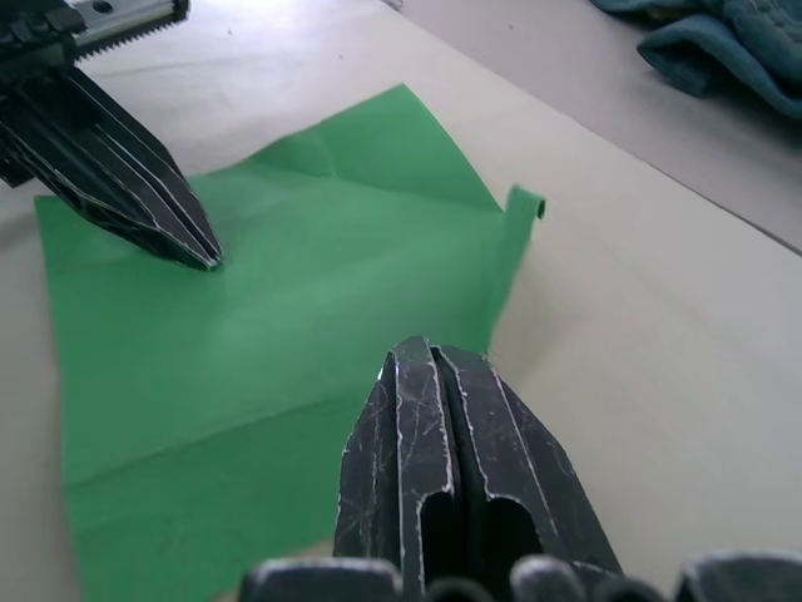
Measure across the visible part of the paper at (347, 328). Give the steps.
Physical size ~ 13.0 cm
Edges: (64, 417), (513, 277)
Size in the image = sqrt((513 - 64)**2 + (417 - 277)**2) = 470 px
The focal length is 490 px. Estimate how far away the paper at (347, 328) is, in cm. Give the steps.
Depth = focal length * physical size / size in the image = 490 * 13.0 / 470 = 13.6 cm
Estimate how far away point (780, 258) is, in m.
0.187
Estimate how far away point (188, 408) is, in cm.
12.4
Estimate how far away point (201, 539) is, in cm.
10.5
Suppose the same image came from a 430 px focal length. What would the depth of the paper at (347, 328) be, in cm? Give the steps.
Depth = focal length * physical size / size in the image = 430 * 13.0 / 470 = 11.9 cm
